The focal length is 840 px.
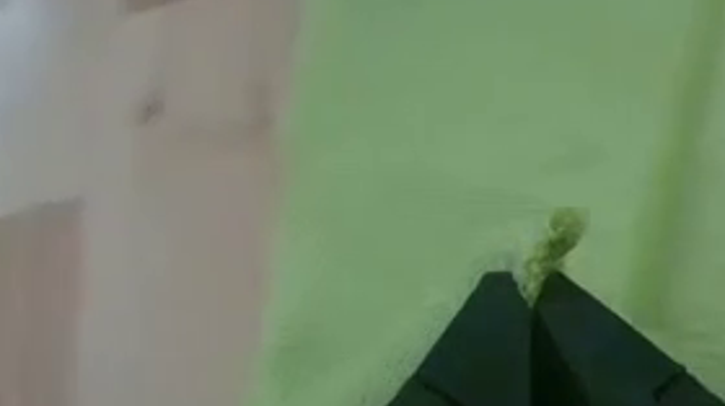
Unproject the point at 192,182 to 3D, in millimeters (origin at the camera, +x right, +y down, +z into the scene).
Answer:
(-43, -6, 221)

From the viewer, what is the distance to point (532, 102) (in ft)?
0.677

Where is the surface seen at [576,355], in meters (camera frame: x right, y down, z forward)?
(0.020, 0.014, 0.079)

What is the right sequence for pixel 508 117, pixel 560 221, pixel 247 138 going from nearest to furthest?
pixel 560 221 → pixel 508 117 → pixel 247 138

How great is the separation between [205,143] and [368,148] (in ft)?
0.152

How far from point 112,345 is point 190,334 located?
18 millimetres

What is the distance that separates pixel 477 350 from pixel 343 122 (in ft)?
0.476

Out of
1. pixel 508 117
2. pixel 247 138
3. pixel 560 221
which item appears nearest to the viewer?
pixel 560 221

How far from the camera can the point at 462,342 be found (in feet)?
0.270

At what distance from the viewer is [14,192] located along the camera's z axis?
235mm

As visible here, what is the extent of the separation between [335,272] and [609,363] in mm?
119

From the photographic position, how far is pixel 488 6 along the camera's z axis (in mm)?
233

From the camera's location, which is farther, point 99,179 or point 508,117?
point 99,179

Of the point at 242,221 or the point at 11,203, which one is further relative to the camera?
the point at 11,203

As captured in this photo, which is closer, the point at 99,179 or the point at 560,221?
the point at 560,221

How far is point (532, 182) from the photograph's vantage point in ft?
0.626

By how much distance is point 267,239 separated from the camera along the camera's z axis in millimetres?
203

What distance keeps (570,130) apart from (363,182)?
0.168 ft

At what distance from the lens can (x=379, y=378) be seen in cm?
17.4

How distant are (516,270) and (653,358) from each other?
0.101 meters

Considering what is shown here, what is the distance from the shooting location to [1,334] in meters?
0.206

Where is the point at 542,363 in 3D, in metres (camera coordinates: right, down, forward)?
(0.018, 0.016, 0.083)

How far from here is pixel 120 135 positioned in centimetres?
23.8
